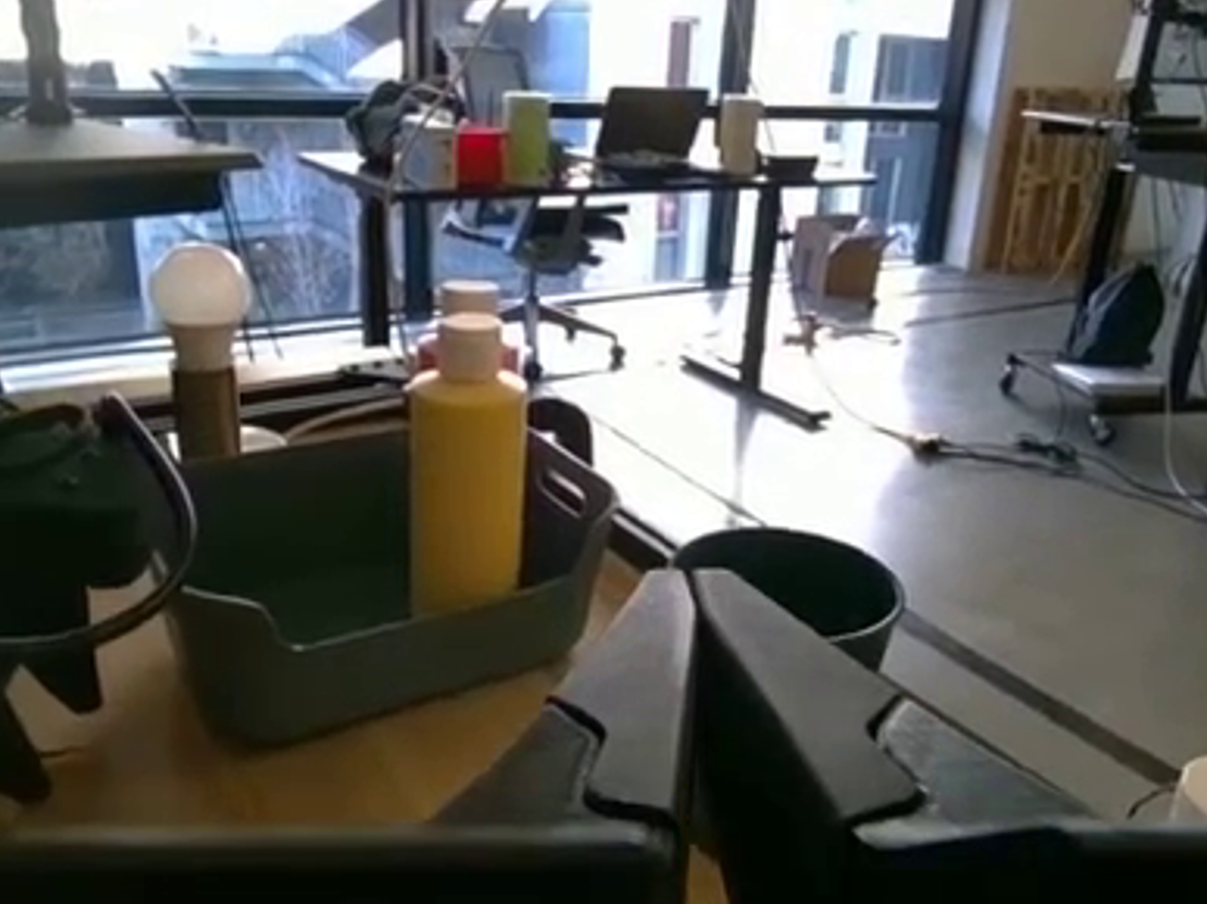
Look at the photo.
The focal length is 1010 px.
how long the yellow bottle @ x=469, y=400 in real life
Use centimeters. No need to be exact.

13

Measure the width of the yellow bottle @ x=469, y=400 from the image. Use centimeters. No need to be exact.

5

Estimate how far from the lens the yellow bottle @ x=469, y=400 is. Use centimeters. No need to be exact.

42

